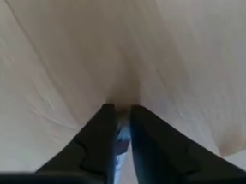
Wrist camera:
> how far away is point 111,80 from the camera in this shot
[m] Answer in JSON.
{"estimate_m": 0.098}
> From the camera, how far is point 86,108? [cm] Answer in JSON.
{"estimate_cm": 10.2}
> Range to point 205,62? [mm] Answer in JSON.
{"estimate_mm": 101}
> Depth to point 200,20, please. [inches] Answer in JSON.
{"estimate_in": 3.7}
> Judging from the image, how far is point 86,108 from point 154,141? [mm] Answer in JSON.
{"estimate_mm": 33}
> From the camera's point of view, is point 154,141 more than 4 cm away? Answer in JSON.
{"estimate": true}
